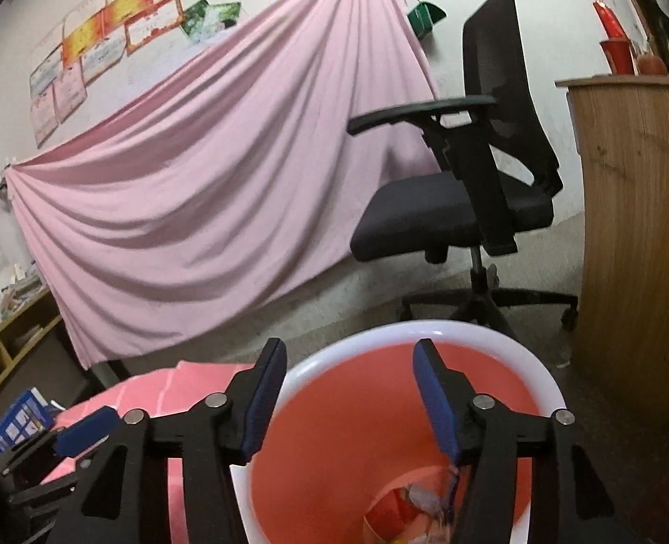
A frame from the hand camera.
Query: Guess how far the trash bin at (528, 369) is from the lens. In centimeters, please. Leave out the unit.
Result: 18.6
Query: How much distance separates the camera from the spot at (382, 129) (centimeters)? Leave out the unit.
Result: 91.6
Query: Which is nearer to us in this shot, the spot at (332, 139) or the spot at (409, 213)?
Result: spot at (409, 213)
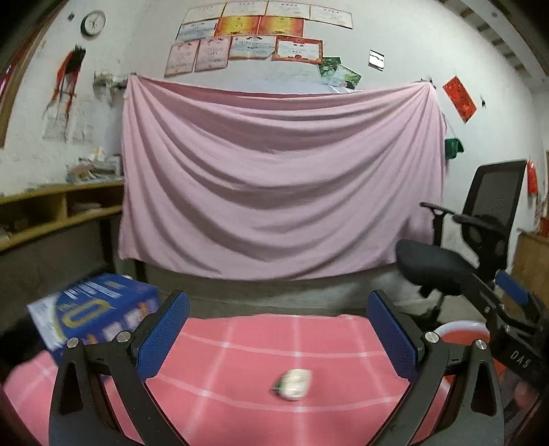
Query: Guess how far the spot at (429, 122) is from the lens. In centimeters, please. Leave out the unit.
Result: 88.2
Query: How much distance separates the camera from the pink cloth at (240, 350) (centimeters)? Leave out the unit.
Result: 26.7
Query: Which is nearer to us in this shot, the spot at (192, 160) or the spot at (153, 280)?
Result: spot at (192, 160)
